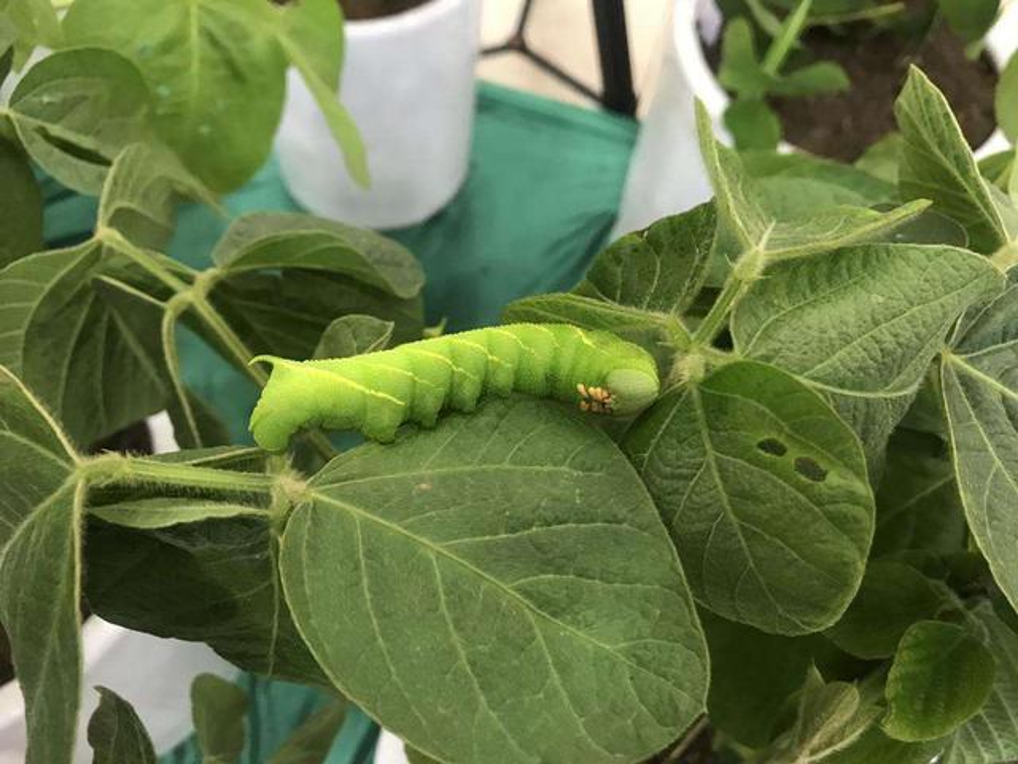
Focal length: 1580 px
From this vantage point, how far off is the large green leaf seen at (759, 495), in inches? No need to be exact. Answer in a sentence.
Seen from the camera, the large green leaf seen at (759, 495) lies at a depth of 12in.
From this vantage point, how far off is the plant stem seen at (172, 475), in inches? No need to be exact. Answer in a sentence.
Seen from the camera, the plant stem seen at (172, 475) lies at a depth of 11in.
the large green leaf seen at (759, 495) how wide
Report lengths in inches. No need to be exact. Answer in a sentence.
From the image, the width of the large green leaf seen at (759, 495) is estimated at 2in.
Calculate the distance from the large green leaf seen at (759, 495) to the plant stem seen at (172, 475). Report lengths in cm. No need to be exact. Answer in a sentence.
distance from the large green leaf seen at (759, 495) to the plant stem seen at (172, 475) is roughly 11cm
